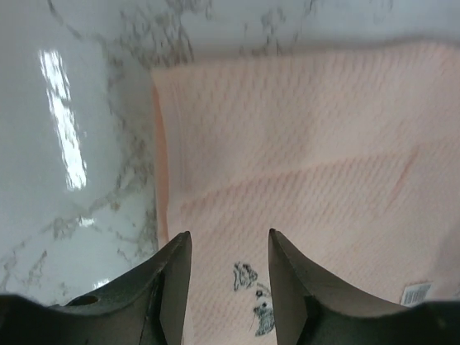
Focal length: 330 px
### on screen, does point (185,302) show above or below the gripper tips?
In the shot, point (185,302) is below the gripper tips.

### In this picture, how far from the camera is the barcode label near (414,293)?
That's 29 centimetres.

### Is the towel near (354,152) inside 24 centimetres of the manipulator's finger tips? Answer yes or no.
Yes

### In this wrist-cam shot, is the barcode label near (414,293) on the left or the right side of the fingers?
Confirmed: right.

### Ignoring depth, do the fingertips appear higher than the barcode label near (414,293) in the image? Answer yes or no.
Yes.

